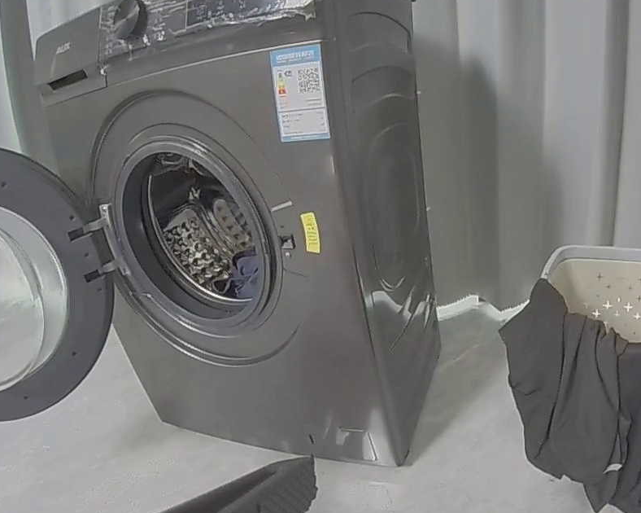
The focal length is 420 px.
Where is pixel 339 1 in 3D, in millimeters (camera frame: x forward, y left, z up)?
(483, -3, 308)

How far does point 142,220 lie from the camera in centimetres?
81.7

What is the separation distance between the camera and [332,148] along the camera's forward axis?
0.522m

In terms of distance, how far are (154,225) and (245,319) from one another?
0.917ft

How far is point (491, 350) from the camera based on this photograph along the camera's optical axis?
1.002 metres

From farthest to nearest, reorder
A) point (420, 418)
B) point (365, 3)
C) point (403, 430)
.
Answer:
point (420, 418)
point (403, 430)
point (365, 3)

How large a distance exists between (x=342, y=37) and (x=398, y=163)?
0.870 ft

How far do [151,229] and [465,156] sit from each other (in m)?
0.742

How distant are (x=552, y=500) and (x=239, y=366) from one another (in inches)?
23.43

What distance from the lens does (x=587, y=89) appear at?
0.794 m

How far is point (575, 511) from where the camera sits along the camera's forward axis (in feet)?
1.794

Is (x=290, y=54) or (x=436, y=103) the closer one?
(x=290, y=54)

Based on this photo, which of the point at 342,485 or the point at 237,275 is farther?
the point at 237,275

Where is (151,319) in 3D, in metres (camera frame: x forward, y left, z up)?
(0.849, 0.330, -0.118)

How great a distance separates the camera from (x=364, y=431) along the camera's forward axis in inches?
28.50

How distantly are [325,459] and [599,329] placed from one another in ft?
1.956

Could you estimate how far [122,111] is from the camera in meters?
0.672

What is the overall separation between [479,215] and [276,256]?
0.636 metres

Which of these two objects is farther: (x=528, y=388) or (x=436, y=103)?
(x=436, y=103)

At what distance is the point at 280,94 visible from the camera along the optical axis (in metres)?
0.522

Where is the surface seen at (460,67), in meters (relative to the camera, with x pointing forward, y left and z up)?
(0.958, -0.317, 0.475)

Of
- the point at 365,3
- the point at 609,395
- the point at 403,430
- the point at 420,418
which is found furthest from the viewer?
the point at 420,418

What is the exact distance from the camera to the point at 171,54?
57.0cm
